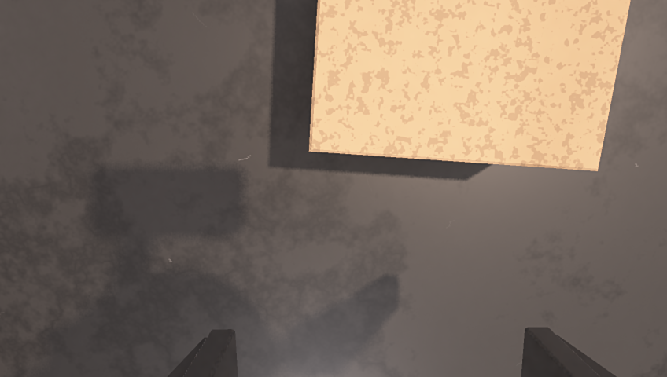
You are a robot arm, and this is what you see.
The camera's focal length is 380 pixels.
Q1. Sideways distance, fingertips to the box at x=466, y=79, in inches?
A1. 1.0 in right

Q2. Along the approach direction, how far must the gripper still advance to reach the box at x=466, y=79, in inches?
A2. 0.7 in

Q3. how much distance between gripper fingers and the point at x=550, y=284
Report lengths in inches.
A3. 4.9 in

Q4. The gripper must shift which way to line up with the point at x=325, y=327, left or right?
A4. left

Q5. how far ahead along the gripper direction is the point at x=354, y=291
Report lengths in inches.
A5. 3.1 in

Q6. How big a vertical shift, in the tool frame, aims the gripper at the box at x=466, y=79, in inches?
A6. 3.0 in up

